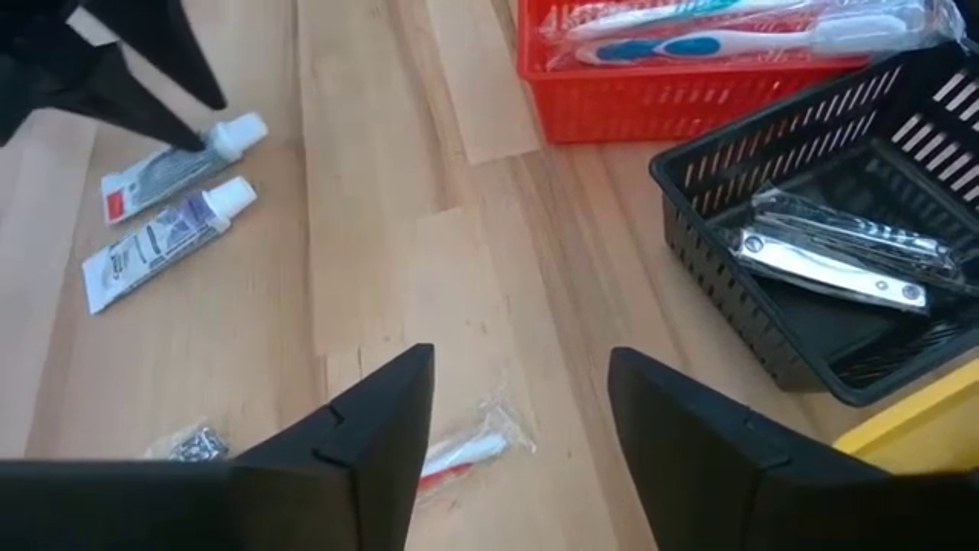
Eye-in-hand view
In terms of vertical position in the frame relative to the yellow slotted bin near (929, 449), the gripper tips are further up.
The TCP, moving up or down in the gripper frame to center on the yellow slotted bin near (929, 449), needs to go 7.0 centimeters down.
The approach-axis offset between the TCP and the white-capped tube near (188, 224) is 15.4 centimeters.
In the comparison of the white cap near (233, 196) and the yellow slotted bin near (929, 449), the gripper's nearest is the yellow slotted bin.
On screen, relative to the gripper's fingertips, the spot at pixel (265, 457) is lower.
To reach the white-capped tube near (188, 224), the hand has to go left.
